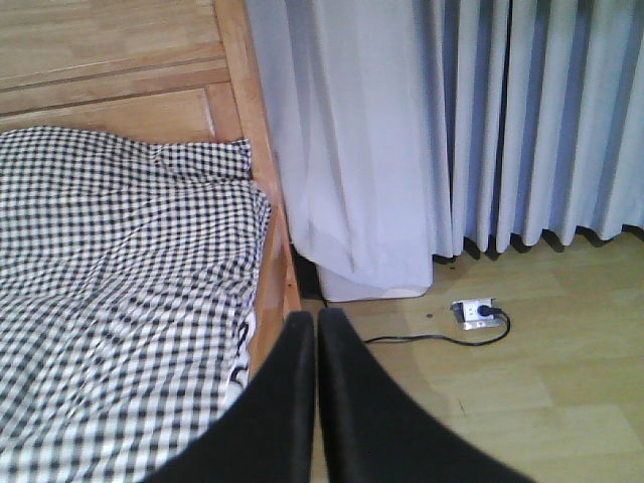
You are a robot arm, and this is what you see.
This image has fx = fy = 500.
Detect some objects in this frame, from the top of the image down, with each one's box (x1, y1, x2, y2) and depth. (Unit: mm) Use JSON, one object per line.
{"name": "white curtain", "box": [248, 0, 644, 300], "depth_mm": 1319}
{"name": "wooden bed", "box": [0, 0, 300, 372], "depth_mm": 1177}
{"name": "black checkered blanket", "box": [0, 127, 270, 482], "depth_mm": 940}
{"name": "white power strip", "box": [451, 298, 502, 330], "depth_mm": 1429}

